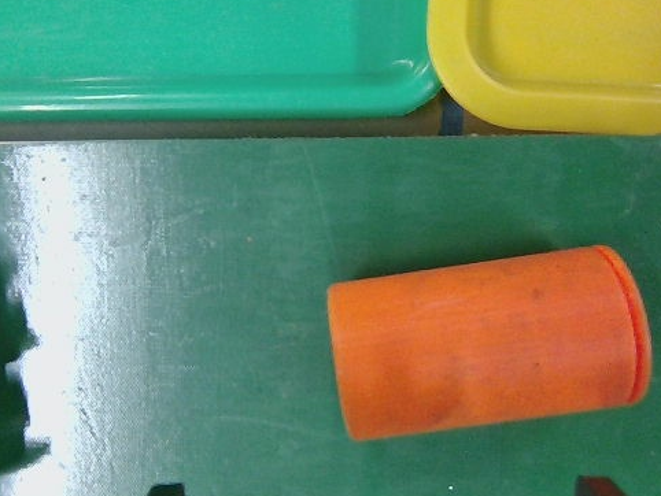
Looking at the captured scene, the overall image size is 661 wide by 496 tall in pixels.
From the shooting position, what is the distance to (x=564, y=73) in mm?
265

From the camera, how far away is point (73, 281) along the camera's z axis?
0.664 feet

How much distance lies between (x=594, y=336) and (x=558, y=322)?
0.033 feet

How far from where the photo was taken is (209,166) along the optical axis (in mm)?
199

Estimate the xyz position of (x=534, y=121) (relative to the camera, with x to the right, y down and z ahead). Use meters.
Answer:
(0.075, -0.047, 0.237)

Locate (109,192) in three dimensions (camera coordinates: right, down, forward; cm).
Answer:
(-6.9, -1.7, 20.1)

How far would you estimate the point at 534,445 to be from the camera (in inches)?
7.91

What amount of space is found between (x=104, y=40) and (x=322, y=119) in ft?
0.327

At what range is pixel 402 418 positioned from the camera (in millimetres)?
177

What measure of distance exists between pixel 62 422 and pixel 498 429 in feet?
0.459

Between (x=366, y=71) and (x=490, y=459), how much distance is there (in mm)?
158

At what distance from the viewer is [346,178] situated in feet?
0.652

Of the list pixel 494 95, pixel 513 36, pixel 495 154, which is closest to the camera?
pixel 495 154

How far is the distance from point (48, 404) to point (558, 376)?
15.7 cm

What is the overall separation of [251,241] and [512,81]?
0.127 metres

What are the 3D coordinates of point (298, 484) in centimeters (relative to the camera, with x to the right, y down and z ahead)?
(-1.0, 7.6, 20.3)

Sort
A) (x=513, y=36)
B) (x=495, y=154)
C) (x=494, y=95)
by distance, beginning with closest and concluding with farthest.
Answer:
1. (x=495, y=154)
2. (x=494, y=95)
3. (x=513, y=36)

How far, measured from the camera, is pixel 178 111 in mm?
245

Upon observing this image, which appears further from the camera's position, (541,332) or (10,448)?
(10,448)

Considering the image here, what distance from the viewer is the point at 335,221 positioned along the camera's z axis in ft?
0.655

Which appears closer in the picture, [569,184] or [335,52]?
[569,184]

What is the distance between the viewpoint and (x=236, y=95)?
9.60 inches

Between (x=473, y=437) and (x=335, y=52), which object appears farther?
(x=335, y=52)
